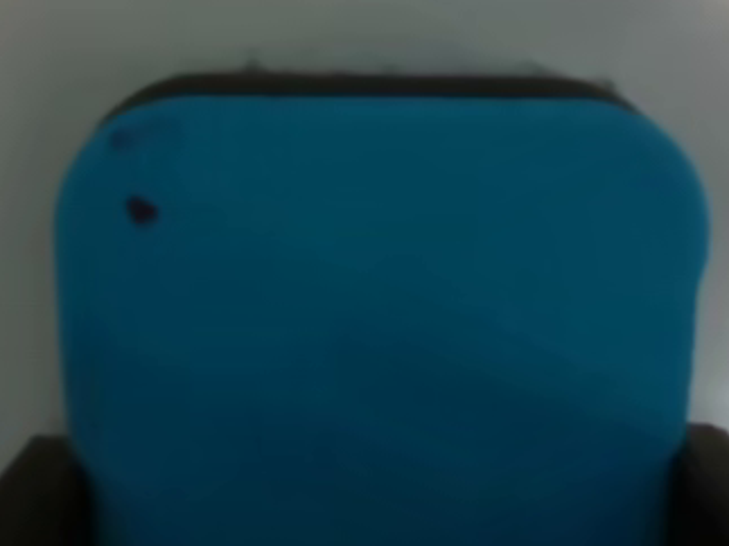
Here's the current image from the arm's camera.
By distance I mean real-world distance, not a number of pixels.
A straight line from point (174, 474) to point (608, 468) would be four centimetres long.
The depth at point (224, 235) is twelve centimetres.
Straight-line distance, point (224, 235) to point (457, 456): three centimetres.
